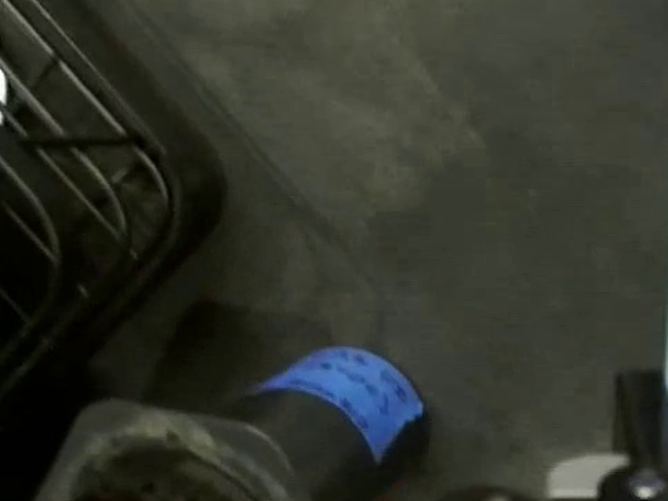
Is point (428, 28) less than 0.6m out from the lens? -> Yes
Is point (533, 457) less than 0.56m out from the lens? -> Yes
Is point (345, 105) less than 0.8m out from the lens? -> Yes
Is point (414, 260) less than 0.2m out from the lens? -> No
